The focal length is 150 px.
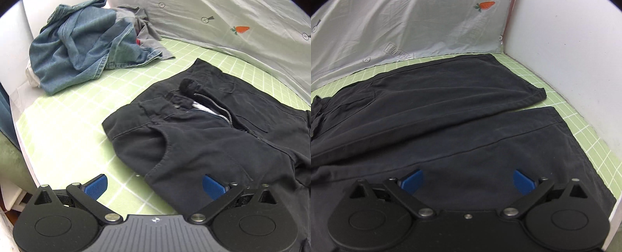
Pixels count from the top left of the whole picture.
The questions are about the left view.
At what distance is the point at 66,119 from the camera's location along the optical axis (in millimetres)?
264

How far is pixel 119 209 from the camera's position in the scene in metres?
0.174

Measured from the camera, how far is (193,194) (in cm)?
16.1

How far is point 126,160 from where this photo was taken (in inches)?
7.21

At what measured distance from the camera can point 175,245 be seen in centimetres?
4.3

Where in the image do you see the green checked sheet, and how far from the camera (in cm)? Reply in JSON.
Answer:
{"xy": [73, 127], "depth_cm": 25.0}

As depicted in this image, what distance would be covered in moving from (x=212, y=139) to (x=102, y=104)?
0.732 feet

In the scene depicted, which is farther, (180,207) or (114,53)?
(114,53)

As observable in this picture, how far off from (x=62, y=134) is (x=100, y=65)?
7.86 inches

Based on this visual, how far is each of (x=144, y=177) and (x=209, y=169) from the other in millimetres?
82

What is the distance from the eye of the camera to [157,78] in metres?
0.324

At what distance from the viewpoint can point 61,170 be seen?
20.2 centimetres

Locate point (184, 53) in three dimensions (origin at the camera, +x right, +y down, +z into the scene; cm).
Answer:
(9.6, -29.1, 40.6)

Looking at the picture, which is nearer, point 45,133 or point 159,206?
point 159,206

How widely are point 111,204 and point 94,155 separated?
8.5cm

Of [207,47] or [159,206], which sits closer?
[159,206]

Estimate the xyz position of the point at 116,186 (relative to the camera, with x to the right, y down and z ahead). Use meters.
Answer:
(-0.054, 0.063, 0.191)

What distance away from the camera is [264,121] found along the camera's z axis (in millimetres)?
235
